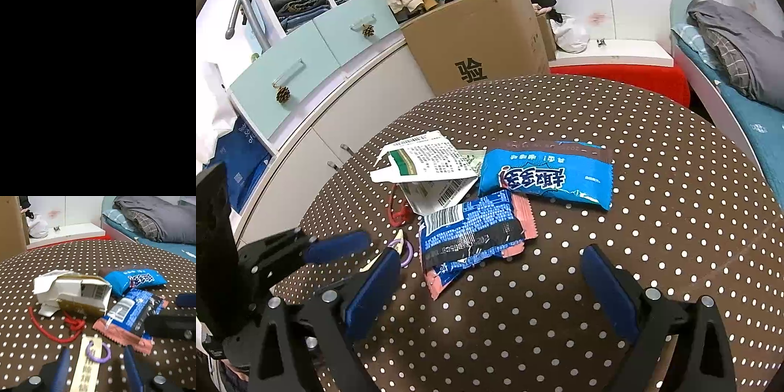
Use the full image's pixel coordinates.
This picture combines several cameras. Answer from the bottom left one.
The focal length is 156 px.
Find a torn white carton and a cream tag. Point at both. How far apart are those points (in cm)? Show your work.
Torn white carton: at (74, 294), depth ≈ 14.0 cm
Cream tag: at (86, 370), depth ≈ 12.9 cm
Offset across the image ≈ 6.8 cm
Depth offset = 14.0 - 12.9 = 1.1 cm
Distance = √(offset across the image² + depth offset²) = √(6.8² + 1.1²) = 6.9 cm
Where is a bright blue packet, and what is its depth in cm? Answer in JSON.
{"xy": [135, 281], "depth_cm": 19.0}
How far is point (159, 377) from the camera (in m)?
0.07
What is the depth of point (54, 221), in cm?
126.6
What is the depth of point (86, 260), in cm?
25.6
